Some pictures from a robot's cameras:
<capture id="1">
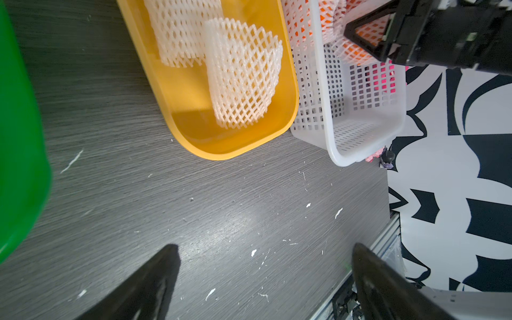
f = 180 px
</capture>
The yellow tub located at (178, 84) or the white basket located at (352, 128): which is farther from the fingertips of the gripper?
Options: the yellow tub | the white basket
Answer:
the white basket
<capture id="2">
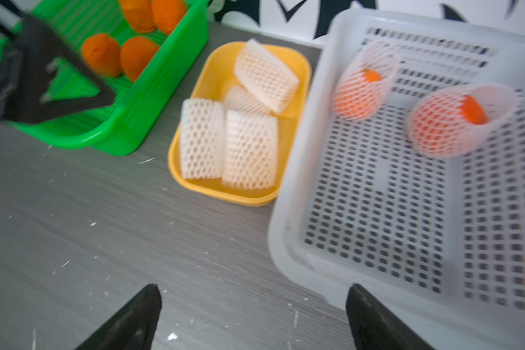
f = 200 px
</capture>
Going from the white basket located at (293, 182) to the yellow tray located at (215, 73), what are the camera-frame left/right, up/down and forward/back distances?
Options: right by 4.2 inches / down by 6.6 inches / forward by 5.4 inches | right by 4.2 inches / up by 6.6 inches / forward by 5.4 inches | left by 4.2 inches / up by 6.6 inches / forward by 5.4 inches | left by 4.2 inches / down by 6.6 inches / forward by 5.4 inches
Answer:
left by 4.2 inches / up by 6.6 inches / forward by 5.4 inches
